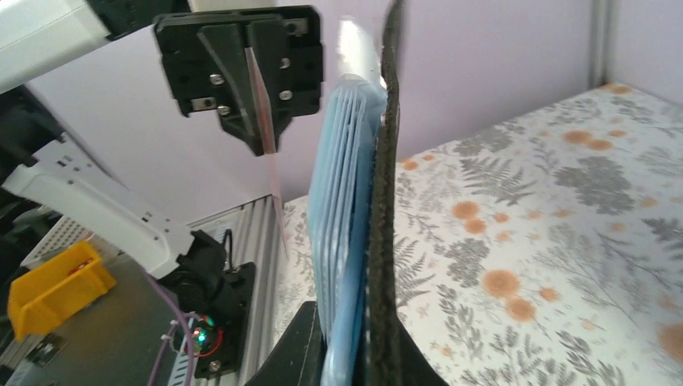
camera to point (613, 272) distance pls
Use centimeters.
The camera is 39.1 centimeters from point (613, 272).
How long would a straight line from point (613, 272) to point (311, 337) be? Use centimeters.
About 45.4 centimeters apart.
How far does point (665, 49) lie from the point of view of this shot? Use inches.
About 21.5 inches from the camera.
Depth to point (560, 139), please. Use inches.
Around 23.3 inches.
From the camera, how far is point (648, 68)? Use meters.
The depth is 0.588 meters.
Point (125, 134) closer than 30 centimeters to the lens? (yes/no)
no
